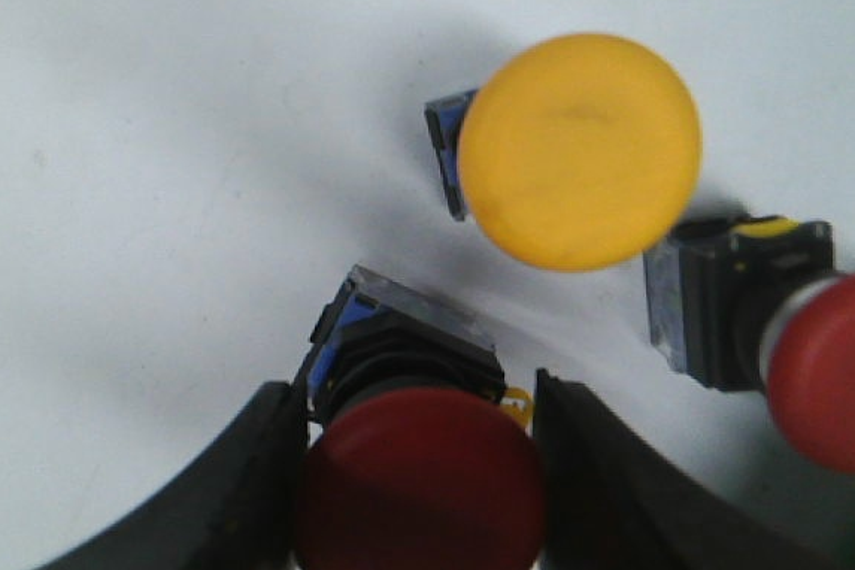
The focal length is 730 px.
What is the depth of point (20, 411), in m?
0.193
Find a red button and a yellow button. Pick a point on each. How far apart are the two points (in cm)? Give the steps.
Red button: at (421, 506), depth ≈ 10.2 cm
Yellow button: at (581, 155), depth ≈ 11.2 cm
Gap across the image ≈ 5.6 cm
Depth gap = 11.2 − 10.2 = 1.0 cm
Distance = √(gap across the image² + depth gap²) = √(5.6² + 1.0²) = 5.7 cm
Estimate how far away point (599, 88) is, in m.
0.109
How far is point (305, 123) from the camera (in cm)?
18.2
